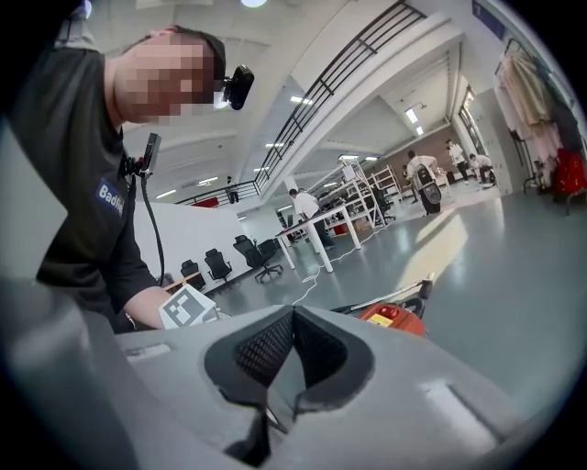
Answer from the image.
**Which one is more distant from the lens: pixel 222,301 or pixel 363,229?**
Probably pixel 363,229.

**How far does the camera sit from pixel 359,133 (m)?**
I'd say 3.51 meters.

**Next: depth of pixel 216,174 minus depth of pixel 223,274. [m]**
3.78 meters.

